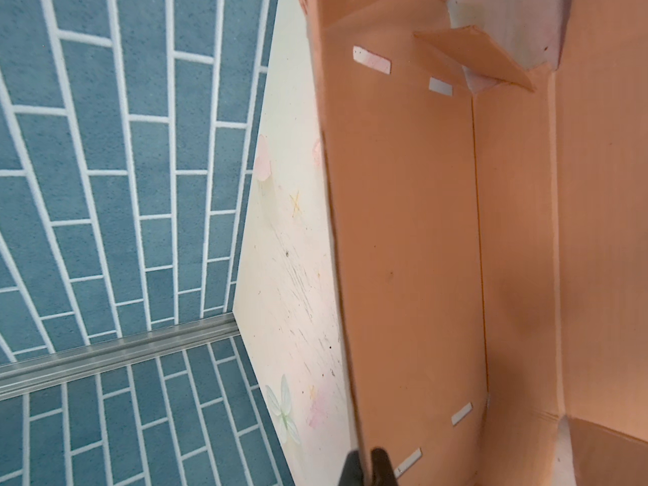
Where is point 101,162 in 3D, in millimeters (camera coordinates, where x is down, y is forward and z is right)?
(-77, 393, -228)

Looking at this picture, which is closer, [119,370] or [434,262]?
[434,262]

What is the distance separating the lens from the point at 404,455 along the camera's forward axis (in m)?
0.126

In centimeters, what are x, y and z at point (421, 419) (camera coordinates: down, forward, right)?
(6.9, 13.3, 4.1)

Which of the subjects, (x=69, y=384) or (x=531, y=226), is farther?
(x=69, y=384)

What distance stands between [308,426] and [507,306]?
326 millimetres

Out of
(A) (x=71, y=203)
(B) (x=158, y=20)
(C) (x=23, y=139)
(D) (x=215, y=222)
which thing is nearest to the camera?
(B) (x=158, y=20)

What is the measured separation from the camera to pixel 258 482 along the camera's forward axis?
51.5cm

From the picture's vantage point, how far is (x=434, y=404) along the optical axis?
5.45 inches

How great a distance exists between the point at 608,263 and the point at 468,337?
0.065 meters

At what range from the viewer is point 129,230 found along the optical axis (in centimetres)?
46.5

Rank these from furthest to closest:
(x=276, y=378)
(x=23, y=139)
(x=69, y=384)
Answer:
(x=69, y=384) → (x=276, y=378) → (x=23, y=139)

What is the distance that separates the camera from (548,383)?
0.453 feet

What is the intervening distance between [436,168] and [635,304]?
89mm

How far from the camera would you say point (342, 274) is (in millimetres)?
106

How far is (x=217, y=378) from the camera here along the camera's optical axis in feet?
2.017

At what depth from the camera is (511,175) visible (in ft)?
0.479

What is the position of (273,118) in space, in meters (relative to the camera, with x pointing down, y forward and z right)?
(-0.124, 0.386, -0.052)

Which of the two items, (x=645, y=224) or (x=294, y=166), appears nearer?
(x=645, y=224)

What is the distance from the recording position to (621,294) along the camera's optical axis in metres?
0.113

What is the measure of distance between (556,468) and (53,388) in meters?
0.666

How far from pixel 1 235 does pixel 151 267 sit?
0.155 metres

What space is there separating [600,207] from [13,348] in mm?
677
